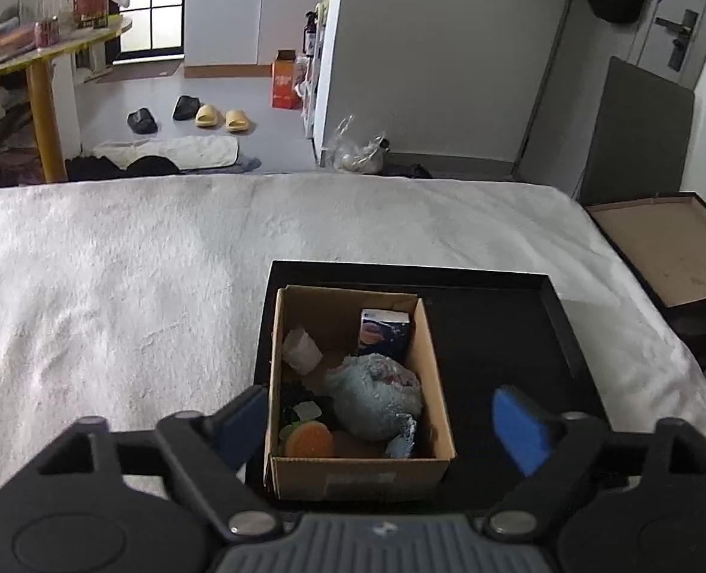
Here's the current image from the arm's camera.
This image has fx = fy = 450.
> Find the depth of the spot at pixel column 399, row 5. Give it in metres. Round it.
That's 1.33 metres.
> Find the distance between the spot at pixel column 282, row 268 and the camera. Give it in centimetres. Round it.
Estimated at 57 centimetres.
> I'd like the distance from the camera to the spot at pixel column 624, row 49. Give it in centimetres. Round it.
Looks like 111 centimetres.
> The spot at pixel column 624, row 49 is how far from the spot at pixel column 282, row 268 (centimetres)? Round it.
About 135 centimetres, straight-line.
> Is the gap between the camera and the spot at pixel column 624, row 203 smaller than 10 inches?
No.
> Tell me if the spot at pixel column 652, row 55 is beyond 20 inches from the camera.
Yes.
